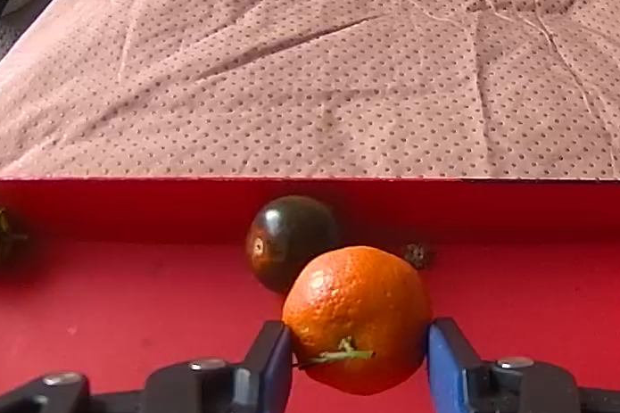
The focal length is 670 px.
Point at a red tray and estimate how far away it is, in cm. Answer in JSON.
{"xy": [524, 340], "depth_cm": 23.8}
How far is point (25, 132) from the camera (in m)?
0.32
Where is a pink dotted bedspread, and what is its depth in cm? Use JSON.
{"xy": [345, 54], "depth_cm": 36.8}
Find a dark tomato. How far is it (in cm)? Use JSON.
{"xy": [292, 242], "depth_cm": 23.3}
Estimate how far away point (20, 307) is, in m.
0.24
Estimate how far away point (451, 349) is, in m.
0.12
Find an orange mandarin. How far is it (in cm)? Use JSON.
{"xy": [359, 313], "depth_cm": 15.0}
